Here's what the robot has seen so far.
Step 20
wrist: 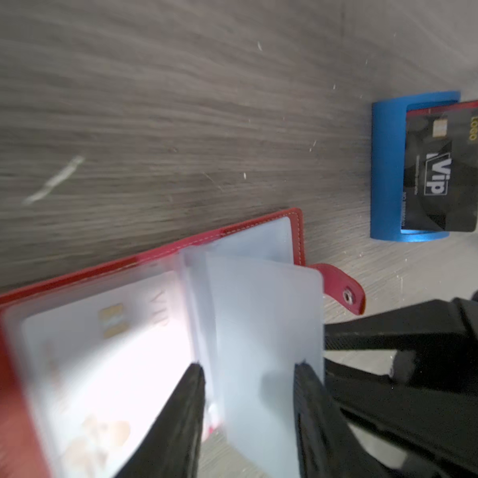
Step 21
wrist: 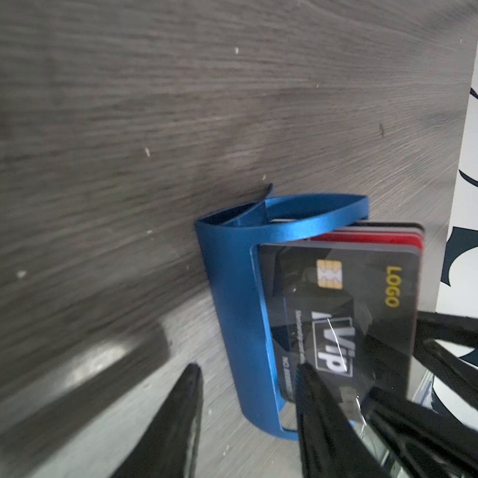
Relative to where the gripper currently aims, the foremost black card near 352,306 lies 0.040 m right and 0.023 m up.
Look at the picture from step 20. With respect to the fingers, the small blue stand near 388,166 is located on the right.
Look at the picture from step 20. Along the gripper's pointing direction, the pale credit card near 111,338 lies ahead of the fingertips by 0.017 m.
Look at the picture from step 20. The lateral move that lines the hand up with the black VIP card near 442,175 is 0.152 m right.
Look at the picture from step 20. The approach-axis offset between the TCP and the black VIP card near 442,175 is 0.135 m.
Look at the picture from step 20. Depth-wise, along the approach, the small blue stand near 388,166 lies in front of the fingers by 0.147 m.
